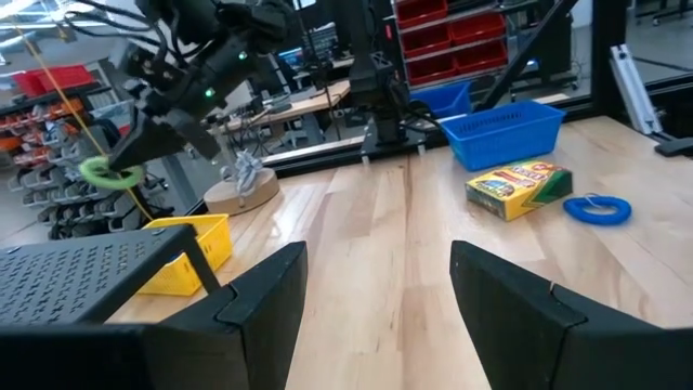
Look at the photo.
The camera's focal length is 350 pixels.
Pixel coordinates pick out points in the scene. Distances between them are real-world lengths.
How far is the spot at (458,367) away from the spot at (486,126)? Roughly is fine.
Looks like 441mm.
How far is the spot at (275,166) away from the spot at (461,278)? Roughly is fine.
Looks like 712mm.
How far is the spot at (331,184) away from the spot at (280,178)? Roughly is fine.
Looks like 158mm.
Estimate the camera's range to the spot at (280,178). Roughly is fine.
Estimated at 737mm.
